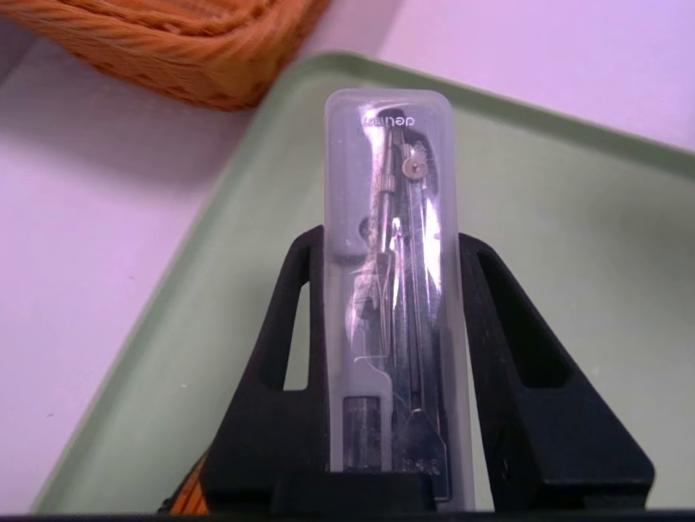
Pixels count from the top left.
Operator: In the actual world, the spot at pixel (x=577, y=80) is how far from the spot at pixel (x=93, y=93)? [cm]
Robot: 28.2
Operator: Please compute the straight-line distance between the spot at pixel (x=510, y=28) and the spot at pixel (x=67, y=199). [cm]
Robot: 27.3
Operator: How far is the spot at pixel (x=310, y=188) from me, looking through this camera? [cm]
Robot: 24.5
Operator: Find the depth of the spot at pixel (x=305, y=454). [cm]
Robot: 7.2
